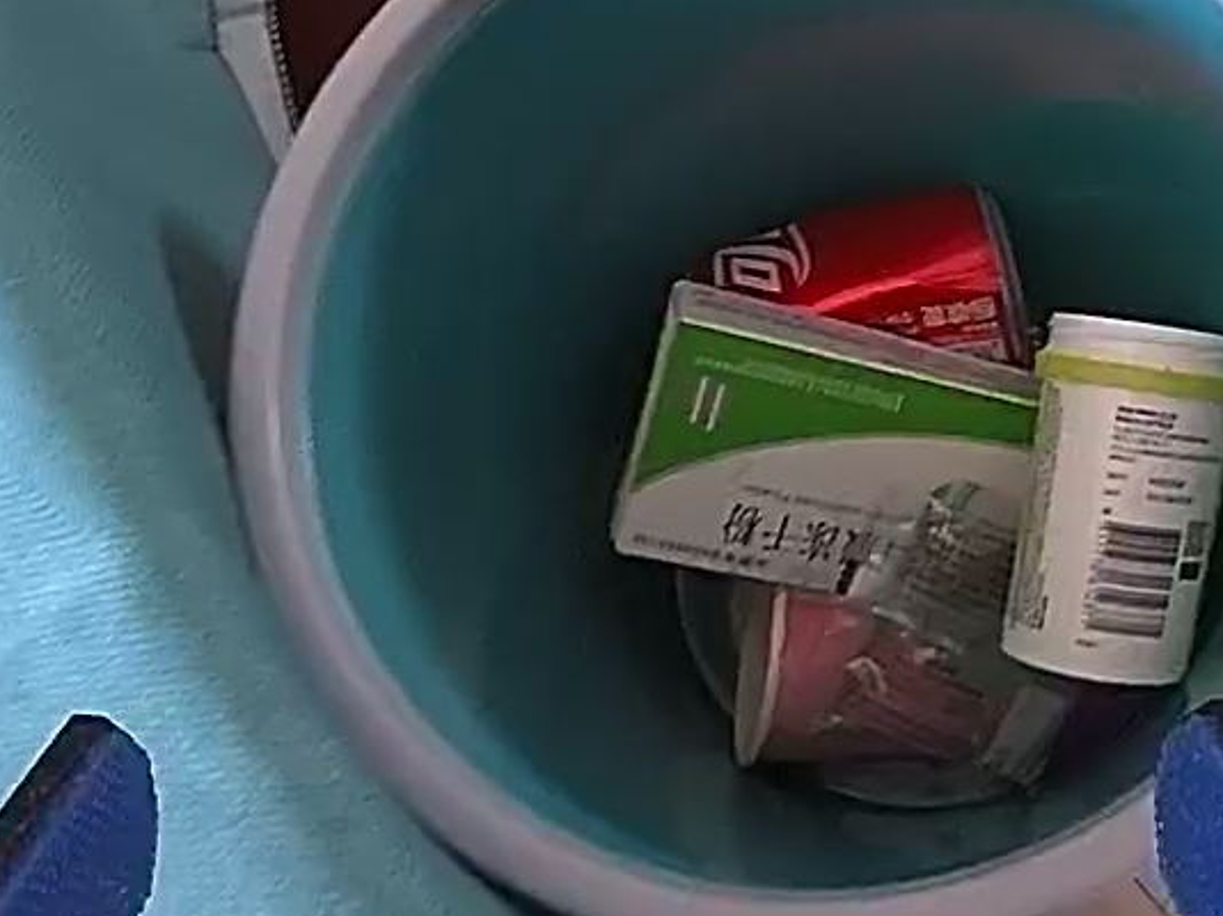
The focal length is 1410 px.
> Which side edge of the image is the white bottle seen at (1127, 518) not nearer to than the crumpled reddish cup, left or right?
left
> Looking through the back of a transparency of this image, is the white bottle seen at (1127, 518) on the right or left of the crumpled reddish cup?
left
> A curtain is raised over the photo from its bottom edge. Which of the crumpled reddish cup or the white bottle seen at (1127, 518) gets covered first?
the crumpled reddish cup
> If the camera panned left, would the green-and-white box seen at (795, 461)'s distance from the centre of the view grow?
yes
